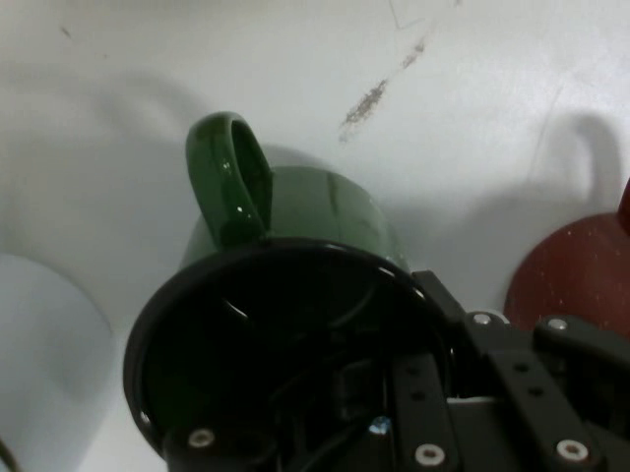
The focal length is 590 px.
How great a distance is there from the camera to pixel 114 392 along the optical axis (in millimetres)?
262

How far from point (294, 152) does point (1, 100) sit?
0.113 meters

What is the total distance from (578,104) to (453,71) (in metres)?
0.052

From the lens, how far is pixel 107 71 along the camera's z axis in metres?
0.227

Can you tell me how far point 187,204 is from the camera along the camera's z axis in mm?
242

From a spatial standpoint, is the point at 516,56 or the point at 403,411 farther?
the point at 516,56

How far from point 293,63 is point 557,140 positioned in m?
0.109

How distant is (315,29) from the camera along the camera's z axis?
225mm

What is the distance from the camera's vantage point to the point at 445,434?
0.328 ft

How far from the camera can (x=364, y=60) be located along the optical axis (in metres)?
0.229

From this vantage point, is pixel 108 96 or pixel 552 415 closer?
pixel 552 415

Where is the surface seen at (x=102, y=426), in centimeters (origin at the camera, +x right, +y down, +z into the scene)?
(-9.4, 8.4, 26.4)

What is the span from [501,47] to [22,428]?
20.9cm

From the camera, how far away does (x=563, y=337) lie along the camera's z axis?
142 mm

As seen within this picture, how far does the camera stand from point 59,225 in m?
0.243

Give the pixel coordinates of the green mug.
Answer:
(326,210)

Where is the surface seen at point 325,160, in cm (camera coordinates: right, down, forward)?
(0.4, -3.0, 23.9)

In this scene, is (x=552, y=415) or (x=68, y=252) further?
(x=68, y=252)
